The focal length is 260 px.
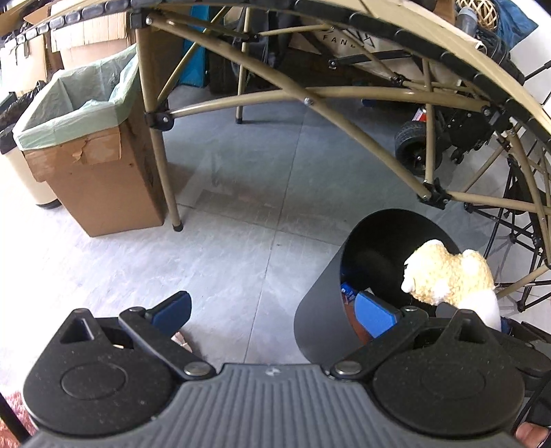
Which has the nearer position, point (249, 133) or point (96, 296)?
point (96, 296)

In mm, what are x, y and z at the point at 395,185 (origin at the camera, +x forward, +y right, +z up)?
(747, 385, 142)

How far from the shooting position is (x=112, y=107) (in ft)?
0.900

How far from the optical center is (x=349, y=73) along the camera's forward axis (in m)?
1.050

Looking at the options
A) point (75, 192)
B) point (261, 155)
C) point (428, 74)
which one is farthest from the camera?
point (261, 155)

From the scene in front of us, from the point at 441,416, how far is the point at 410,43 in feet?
0.573

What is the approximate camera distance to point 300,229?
0.616 m

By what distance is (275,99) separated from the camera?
0.261 metres

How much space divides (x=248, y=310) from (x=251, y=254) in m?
0.126

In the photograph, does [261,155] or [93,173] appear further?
[261,155]

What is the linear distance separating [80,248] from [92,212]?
133mm

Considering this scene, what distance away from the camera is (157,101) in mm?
297

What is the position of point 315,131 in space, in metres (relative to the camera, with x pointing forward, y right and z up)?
(0.818, 0.138, 0.333)

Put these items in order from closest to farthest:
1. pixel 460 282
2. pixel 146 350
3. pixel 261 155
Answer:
pixel 146 350, pixel 460 282, pixel 261 155

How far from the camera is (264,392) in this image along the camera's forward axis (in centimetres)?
5.2

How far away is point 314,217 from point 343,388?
1.962 feet

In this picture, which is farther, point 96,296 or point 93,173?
point 96,296

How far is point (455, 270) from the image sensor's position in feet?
0.640

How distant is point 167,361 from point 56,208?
77.1 cm

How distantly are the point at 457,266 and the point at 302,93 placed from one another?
0.228 m

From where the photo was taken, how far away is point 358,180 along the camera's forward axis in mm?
732

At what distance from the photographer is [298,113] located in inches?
33.90

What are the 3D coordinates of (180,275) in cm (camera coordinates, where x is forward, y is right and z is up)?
(51.8, -20.1, -9.7)
